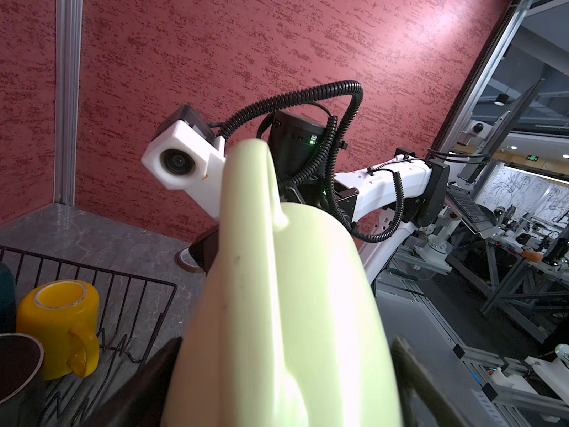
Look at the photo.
(1) If this photo were rotated 180 degrees, which would then sit nearer the top edge, the dark mug located at (8, 384) or the yellow mug located at (58, 309)?
Solution: the dark mug
(2) Judged from the camera's view, is the sentence 'the dark mug located at (8, 384) is not on the gripper's left' false or true?
Solution: false
